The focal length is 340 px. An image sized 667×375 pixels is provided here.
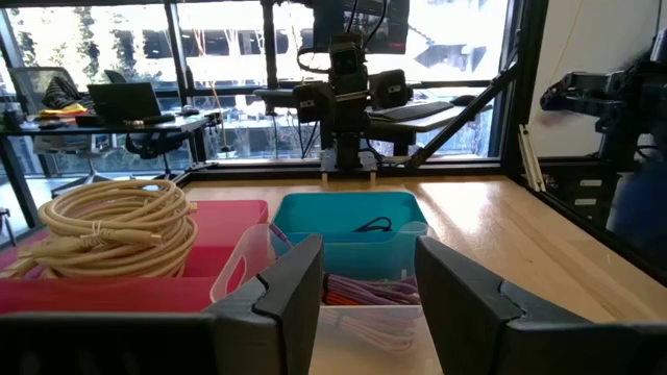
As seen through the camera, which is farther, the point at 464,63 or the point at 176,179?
the point at 464,63

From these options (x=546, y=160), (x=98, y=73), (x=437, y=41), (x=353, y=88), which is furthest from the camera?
(x=98, y=73)

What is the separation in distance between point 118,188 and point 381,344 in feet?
1.201

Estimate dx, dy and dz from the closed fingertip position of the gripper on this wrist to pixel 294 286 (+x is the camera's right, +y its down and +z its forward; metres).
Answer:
(-0.019, 0.001, -0.040)

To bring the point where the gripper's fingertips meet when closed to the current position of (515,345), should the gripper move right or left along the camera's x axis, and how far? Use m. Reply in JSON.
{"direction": "right", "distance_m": 0.020}

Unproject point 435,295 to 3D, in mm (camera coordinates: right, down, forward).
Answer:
(26, 27, 88)

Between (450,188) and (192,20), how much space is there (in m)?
3.373

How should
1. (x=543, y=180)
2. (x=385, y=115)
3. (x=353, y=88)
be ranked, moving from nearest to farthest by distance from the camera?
(x=353, y=88) < (x=543, y=180) < (x=385, y=115)

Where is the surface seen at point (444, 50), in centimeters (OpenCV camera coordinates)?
(93.9, -122.7, 293.1)

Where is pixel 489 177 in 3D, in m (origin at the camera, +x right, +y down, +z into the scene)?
(0.339, -0.030, 0.747)

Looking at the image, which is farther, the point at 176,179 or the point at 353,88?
the point at 176,179

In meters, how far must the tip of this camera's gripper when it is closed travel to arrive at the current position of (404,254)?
0.276

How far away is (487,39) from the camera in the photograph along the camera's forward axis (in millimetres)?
2886

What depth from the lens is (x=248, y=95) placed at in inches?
134.08

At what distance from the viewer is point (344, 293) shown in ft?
1.059

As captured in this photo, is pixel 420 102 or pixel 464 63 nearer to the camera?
pixel 420 102

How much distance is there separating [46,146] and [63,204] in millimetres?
3562

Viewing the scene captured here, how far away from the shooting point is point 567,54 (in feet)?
2.385

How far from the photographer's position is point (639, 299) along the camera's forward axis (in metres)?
0.358

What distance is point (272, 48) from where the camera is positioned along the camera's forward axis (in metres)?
1.377

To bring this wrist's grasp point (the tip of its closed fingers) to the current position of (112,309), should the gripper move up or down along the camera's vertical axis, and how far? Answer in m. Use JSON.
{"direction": "down", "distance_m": 0.093}

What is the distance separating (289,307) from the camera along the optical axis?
0.063 m

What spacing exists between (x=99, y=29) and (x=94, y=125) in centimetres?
180.3

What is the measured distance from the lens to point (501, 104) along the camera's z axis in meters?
0.752

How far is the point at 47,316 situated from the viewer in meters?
0.036

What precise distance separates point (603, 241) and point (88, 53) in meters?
4.179

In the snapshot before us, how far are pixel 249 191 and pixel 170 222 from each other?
0.345 m
